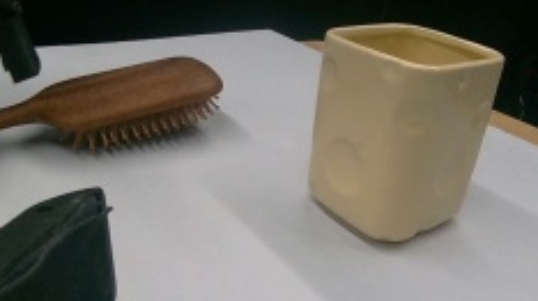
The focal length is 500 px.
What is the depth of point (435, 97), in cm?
24.6
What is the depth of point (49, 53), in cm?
53.6
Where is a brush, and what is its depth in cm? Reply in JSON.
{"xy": [116, 109], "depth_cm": 34.7}
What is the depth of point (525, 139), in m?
0.507
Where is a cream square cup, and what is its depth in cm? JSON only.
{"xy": [408, 83], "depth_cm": 24.2}
